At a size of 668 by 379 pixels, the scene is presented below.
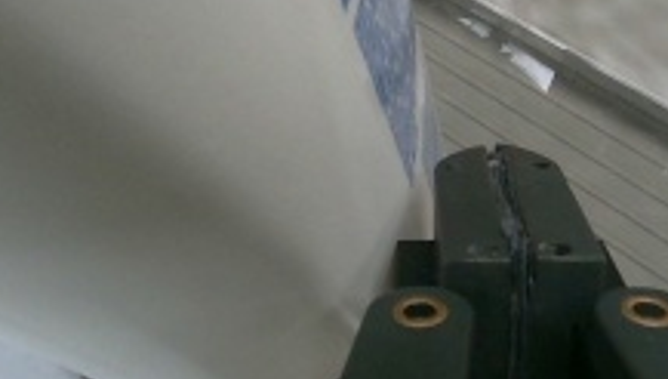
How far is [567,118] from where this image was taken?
0.647 feet

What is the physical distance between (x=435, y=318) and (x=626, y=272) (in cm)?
12.1

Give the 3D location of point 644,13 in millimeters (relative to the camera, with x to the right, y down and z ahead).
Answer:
(87, -49, 175)

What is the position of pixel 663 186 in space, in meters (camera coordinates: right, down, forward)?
(0.094, -0.001, 0.181)

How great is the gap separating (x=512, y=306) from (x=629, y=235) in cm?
11.4

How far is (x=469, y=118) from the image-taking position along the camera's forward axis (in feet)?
0.669

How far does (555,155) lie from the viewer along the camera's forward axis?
192 millimetres

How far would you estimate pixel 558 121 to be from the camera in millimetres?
197

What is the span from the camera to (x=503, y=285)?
78mm

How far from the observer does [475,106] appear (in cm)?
20.5

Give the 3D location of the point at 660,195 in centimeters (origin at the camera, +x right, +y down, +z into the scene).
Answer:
(9.3, 0.2, 18.0)

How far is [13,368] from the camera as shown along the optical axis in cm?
19.4

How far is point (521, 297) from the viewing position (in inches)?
3.10

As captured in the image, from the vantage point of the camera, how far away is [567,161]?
0.190m
